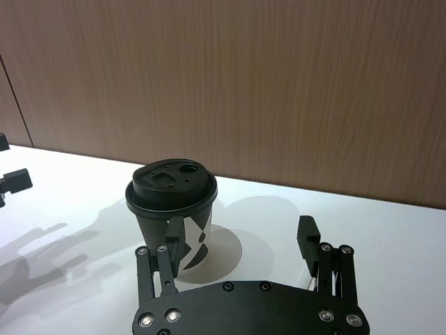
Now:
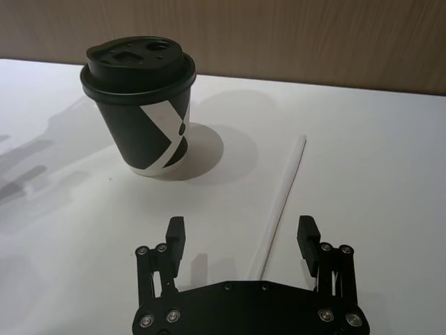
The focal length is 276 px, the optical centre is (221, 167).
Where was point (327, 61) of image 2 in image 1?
[348, 174]
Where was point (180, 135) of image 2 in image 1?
[200, 242]
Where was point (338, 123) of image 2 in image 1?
[358, 236]
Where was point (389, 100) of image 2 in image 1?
[415, 216]
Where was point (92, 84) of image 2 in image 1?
[133, 200]
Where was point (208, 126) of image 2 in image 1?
[231, 230]
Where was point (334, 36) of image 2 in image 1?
[353, 154]
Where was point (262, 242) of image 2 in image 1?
out of view
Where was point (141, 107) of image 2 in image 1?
[167, 221]
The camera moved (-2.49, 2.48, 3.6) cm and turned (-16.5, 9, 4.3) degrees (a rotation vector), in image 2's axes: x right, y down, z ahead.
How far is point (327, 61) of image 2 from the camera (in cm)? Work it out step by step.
Same point in image 1: (348, 174)
Lens distortion: small
Without the rotation = (348, 174) rotated by (16.5, -9, -4.3) degrees = (299, 87)
Disparity in x = 299 − 327 = -28 px
Pixels from centre = 299 − 221 = 78 px
Depth = (focal length × move right − pixels from centre × move ahead) ÷ disparity = (276 × (-2.49) − 78 × 3.6) ÷ (-28) = (-687.24 − 280.8) ÷ (-28) = -968.04 ÷ (-28) = 34.6 cm
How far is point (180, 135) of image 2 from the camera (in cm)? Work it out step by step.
Same point in image 1: (200, 242)
Lens distortion: small
Without the rotation = (200, 242) rotated by (16.5, -9, -4.3) degrees = (160, 164)
Disparity in y = 164 − 135 = 29 px
Pixels from centre = 164 − 167 = -3 px
Depth = (focal length × move down − pixels from centre × move ahead) ÷ disparity = (276 × 2.48 − (-3) × 3.6) ÷ 29 = (684.48 − (-10.8)) ÷ 29 = 695.28 ÷ 29 = 24.0 cm
